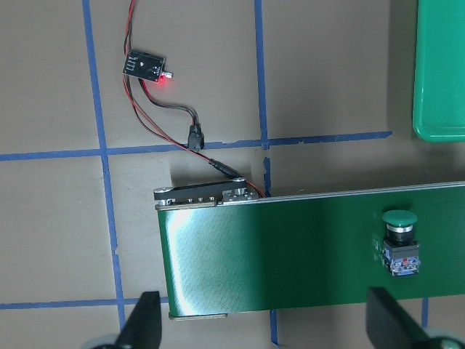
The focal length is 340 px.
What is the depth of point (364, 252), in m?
0.442
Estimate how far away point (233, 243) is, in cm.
44.0
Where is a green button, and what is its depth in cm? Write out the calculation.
Pixel: (396, 217)
Edge pixels: (383, 218), (417, 218)
Span in the image = 417 − 383 = 34 px
True span ≈ 4.0 cm
Depth = focal length × true span ÷ span in the image = 340 × 4.0 ÷ 34 = 40.0 cm
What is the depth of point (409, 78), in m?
0.482
